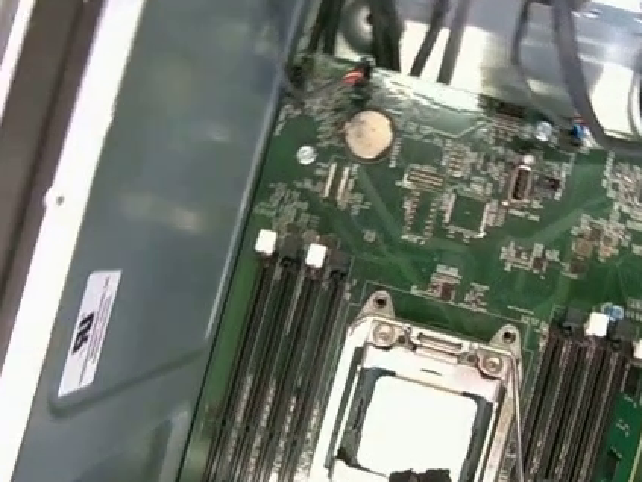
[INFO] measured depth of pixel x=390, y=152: 10.0 inches
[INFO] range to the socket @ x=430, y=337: 9.6 inches
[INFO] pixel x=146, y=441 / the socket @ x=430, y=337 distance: 4.5 inches
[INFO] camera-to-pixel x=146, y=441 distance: 8.6 inches
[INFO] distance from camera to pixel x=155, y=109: 6.0 inches
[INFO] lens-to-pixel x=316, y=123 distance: 10.2 inches
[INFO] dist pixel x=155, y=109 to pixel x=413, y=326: 5.4 inches
